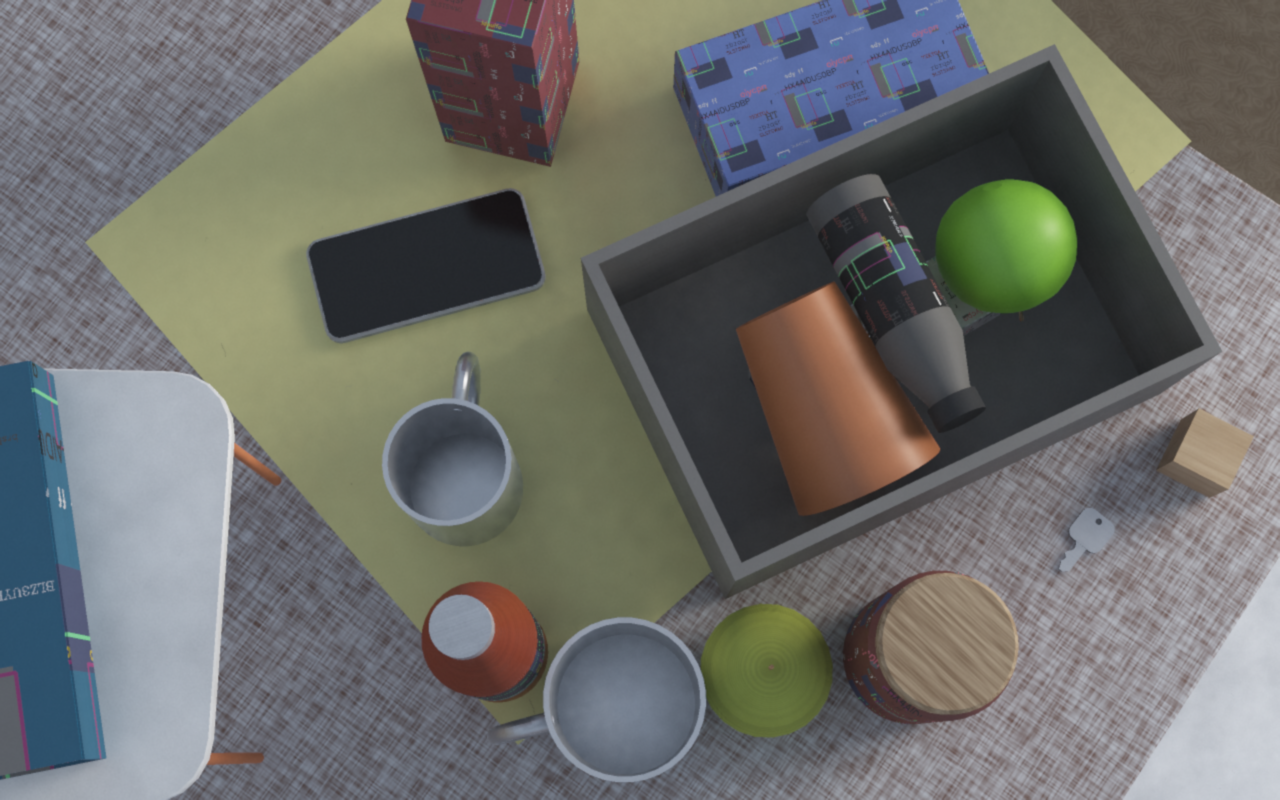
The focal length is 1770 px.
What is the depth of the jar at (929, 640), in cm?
92.0
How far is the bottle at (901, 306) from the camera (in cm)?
100.7
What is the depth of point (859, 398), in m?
0.99
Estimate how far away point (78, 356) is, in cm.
110.7
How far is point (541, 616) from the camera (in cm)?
107.4
